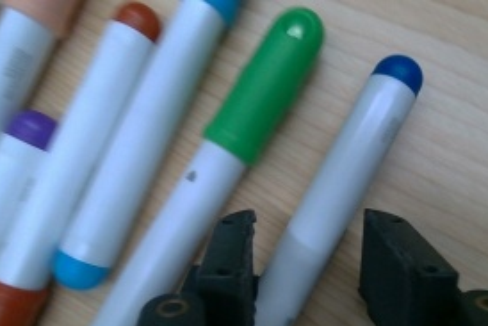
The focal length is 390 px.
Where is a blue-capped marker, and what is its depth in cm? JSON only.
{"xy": [332, 198], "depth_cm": 10.4}
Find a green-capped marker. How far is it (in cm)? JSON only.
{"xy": [264, 93], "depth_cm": 10.7}
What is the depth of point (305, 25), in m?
0.104
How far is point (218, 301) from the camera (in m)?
0.068
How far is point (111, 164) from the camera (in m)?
0.108
